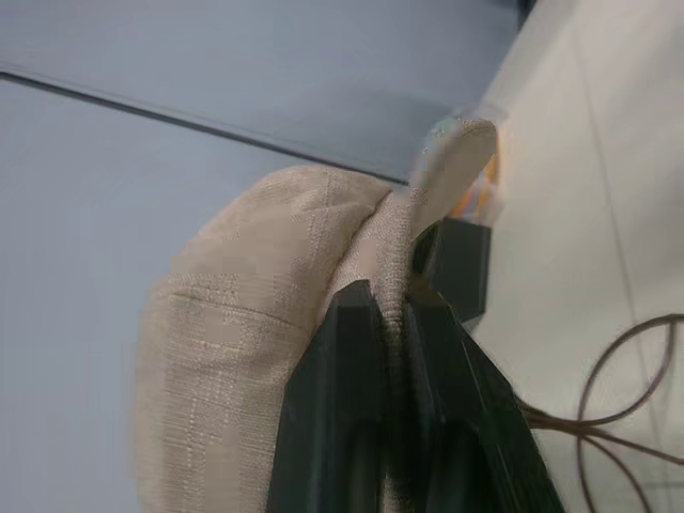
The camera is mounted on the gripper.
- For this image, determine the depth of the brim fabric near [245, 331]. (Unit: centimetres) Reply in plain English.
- From the viewpoint of this photo, the brim fabric near [245, 331] is 9.8 cm away.
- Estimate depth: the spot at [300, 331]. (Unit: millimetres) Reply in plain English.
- The spot at [300, 331] lies at roughly 104 mm from the camera.
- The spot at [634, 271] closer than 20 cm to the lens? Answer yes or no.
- No.
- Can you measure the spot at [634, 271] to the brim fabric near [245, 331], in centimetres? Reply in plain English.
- Measured in 3D, the distance from the spot at [634, 271] to the brim fabric near [245, 331] is 34.8 cm.
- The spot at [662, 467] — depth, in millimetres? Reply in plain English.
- Looking through the camera, the spot at [662, 467] is about 270 mm away.
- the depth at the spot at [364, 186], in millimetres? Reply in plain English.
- Seen from the camera, the spot at [364, 186] lies at a depth of 161 mm.
